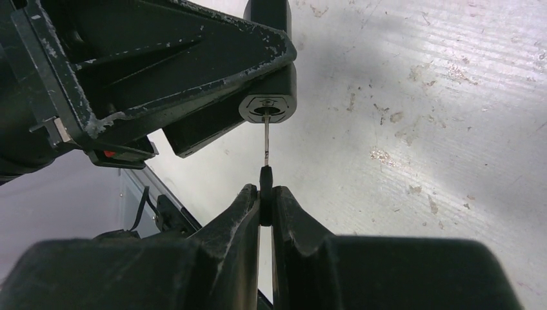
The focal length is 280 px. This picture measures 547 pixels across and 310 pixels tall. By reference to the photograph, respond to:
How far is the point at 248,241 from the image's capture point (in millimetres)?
86

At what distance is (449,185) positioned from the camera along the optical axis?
0.629 ft

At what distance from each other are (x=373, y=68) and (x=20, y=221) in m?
0.69

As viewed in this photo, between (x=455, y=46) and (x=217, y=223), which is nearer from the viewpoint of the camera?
(x=217, y=223)

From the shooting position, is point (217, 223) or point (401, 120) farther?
point (401, 120)

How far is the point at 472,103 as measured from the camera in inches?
6.95

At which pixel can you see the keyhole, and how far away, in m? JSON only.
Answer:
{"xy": [268, 109], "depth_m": 0.139}

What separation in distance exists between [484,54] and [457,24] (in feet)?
0.08

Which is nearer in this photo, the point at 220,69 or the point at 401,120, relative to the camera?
the point at 220,69

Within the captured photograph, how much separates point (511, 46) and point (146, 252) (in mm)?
213

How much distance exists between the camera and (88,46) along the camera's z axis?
10.5 centimetres

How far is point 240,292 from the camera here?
0.07 m

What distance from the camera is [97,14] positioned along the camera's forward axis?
0.353 ft

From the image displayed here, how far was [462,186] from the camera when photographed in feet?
0.61

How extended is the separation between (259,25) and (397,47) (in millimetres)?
133

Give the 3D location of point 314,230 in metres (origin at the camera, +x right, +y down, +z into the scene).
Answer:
(0.013, 0.023, 0.083)

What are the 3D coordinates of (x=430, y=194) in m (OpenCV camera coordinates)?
(0.115, 0.029, 0.201)

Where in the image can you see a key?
[265,168]

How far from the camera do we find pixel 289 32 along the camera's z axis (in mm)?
126
